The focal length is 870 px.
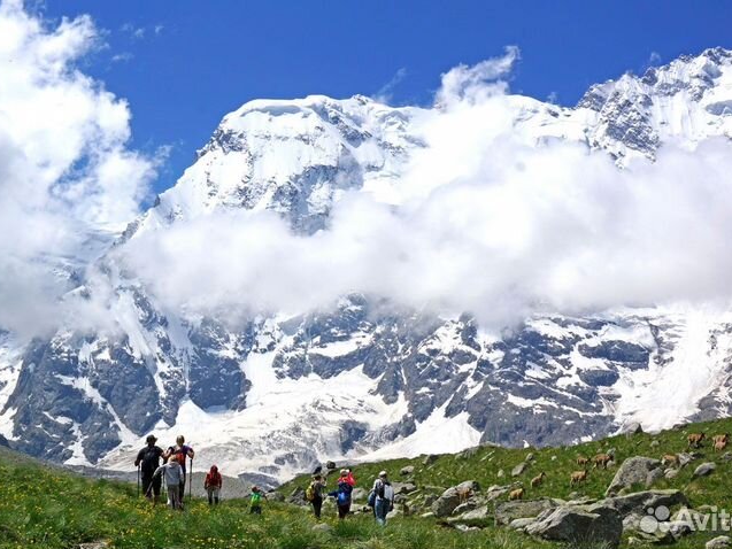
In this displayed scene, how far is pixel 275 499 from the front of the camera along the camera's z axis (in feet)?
182

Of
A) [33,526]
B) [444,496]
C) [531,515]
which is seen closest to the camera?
[33,526]

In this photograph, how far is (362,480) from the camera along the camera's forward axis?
53193 millimetres

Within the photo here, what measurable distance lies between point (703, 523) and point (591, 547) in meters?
7.23

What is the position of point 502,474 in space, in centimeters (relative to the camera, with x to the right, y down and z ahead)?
(691, 1014, 4409)

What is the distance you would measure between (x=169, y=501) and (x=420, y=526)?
11.3 m

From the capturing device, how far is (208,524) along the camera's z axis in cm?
2128

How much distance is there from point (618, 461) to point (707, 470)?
257 inches

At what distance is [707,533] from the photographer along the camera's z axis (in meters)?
27.0

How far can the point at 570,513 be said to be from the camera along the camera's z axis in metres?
25.9

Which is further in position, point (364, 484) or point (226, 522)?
point (364, 484)

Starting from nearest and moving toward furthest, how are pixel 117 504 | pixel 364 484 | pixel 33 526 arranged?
pixel 33 526
pixel 117 504
pixel 364 484

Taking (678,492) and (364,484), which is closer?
(678,492)

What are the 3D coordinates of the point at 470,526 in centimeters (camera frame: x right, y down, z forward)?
(385, 929, 3208)

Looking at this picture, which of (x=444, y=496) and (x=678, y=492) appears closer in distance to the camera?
(x=678, y=492)

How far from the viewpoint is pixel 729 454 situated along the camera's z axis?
3632 cm

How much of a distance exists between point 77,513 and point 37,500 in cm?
207

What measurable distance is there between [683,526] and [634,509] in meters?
1.95

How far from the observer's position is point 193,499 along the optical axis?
133 ft

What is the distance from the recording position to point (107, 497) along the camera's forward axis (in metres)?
29.6

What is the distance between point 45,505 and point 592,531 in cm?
1516

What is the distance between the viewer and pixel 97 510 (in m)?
22.7

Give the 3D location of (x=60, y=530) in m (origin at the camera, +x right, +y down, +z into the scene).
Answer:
(-7.19, 6.02, 20.31)
